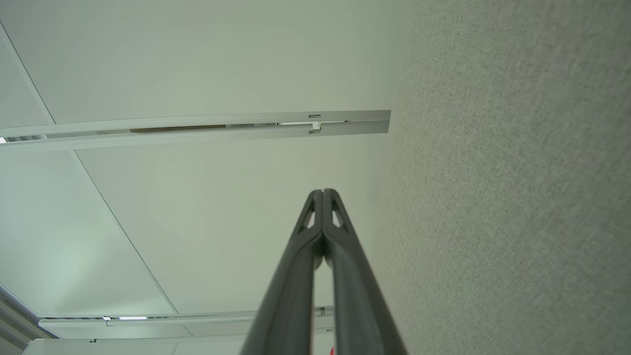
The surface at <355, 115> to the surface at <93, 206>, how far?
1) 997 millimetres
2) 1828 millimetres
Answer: 1
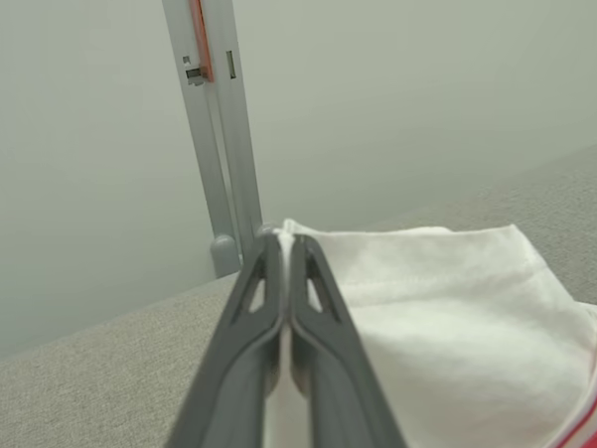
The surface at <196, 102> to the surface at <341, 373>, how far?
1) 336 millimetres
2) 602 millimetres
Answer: 2
